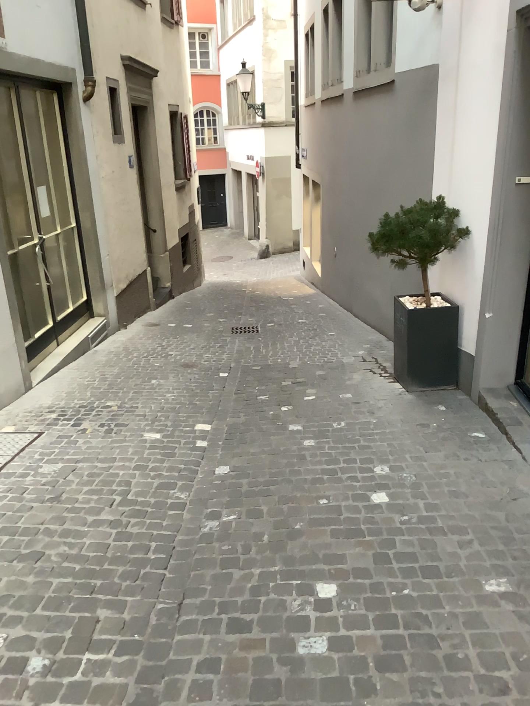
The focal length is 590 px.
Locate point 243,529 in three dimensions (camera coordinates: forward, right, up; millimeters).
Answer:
(2852, -112, -865)

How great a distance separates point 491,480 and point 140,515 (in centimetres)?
187

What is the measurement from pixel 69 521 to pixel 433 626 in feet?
5.85

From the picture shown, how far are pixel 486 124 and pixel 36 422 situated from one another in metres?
3.75

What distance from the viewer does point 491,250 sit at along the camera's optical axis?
3992 mm

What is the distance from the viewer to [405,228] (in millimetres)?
4641

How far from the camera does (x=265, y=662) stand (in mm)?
2010

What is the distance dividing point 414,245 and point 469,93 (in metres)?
1.14

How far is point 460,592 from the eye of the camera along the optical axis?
2293 mm

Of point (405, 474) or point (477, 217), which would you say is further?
point (477, 217)

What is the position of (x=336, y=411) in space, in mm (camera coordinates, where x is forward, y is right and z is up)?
(4422, 531, -451)

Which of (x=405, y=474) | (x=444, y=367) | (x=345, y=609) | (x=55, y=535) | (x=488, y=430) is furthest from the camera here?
(x=444, y=367)

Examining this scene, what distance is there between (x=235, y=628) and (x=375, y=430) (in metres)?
2.07

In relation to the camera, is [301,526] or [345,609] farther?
[301,526]

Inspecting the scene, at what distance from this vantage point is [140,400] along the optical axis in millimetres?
4758

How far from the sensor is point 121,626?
2.22 metres

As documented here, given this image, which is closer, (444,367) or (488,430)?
(488,430)

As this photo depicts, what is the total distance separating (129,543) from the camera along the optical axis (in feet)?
9.01

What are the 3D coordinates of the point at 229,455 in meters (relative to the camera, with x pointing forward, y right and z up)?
(3.73, -0.23, -0.66)

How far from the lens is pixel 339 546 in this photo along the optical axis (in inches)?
105

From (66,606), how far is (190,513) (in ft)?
2.72

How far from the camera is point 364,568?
8.14 ft

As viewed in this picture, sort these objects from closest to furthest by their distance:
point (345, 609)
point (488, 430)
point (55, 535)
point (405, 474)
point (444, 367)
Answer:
point (345, 609)
point (55, 535)
point (405, 474)
point (488, 430)
point (444, 367)
